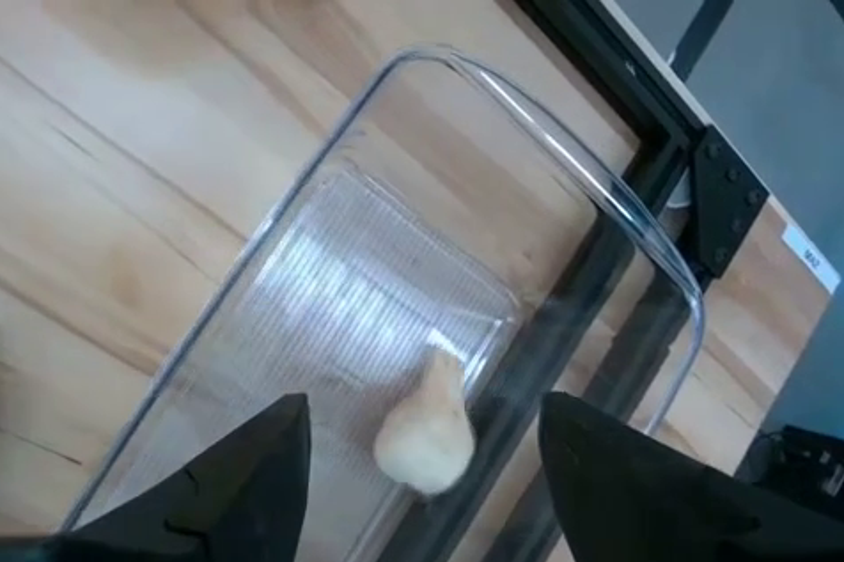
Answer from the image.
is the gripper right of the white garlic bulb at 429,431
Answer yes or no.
No
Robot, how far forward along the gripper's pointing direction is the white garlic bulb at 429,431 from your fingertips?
12.6 cm
